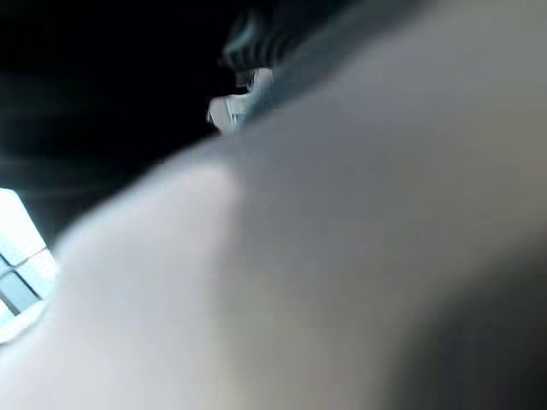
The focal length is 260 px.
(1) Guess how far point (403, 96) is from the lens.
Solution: Roughly 7.4 cm
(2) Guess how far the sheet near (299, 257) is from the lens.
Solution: Roughly 6.9 cm
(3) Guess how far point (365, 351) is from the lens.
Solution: Roughly 5.9 cm
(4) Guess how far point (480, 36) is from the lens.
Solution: Roughly 7.1 cm
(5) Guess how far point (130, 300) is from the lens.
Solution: Roughly 7.5 cm
